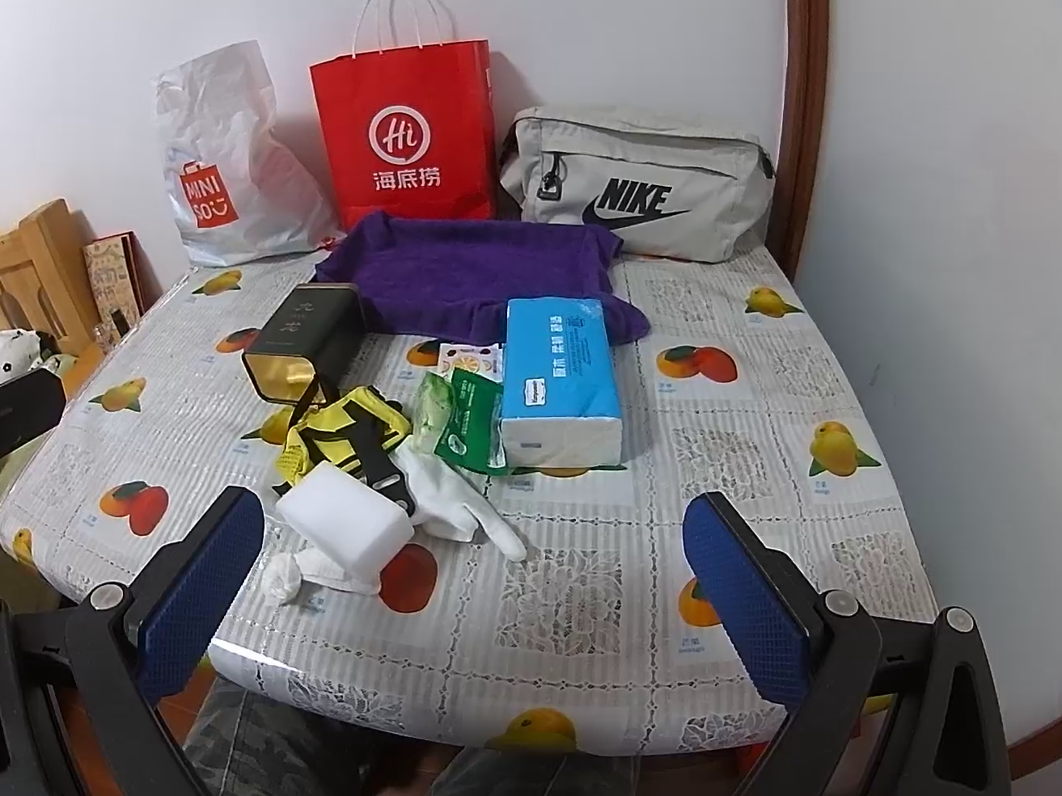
straight-line distance the purple towel seen at (446,280) to the white glove seen at (451,509): 34 cm
depth to the white sponge block: 29 cm
deeper of the purple towel and the green wipes pack seen at (469,444): the purple towel
